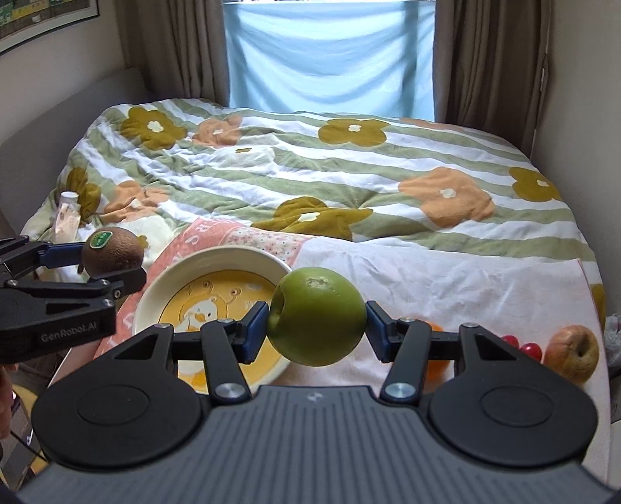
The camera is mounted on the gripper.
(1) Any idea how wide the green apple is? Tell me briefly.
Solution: Maybe 1.7 in.
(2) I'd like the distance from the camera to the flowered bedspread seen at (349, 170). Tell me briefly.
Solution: Approximately 34.2 in.
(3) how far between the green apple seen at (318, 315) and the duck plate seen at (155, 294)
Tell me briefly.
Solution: ~10.9 in
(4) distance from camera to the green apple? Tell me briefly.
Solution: Looks like 4.4 in.
